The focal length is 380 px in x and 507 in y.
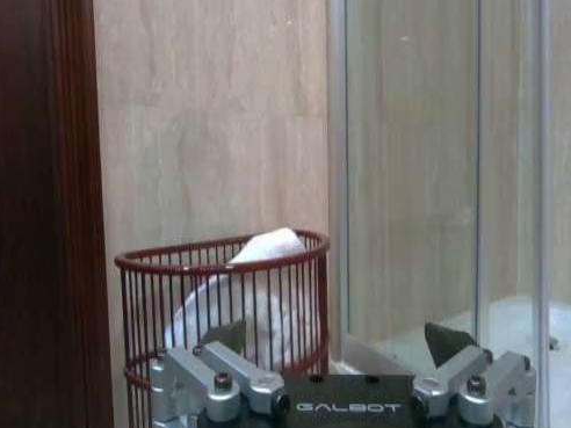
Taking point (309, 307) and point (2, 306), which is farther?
point (2, 306)

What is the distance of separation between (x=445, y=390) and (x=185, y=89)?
71.3 centimetres

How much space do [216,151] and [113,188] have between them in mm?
197

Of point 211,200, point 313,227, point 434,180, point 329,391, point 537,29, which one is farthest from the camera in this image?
point 313,227

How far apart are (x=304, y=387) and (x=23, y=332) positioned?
0.787 meters

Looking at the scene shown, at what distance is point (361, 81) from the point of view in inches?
33.37

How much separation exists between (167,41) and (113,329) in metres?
0.414

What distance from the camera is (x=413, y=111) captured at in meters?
0.720

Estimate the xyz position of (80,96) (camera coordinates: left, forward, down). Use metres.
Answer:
(0.341, 0.658, -0.148)

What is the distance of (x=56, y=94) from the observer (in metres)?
0.653

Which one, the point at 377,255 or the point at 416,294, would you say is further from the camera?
the point at 377,255

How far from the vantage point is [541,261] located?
1.766 feet

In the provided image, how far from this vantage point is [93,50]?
2.181 feet

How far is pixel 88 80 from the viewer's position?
2.171 ft

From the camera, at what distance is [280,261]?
1.906 ft

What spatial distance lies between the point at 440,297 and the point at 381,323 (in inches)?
6.76

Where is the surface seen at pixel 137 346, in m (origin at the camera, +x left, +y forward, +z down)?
(0.239, 0.636, 0.161)

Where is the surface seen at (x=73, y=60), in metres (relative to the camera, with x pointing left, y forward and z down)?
(0.350, 0.652, -0.191)

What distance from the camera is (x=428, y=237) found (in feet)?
2.285

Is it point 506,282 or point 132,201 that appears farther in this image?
point 132,201

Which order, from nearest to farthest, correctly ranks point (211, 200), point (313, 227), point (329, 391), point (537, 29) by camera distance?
point (329, 391) < point (537, 29) < point (211, 200) < point (313, 227)

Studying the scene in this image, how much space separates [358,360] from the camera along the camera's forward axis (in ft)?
2.856

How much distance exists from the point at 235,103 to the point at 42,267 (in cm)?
43.3
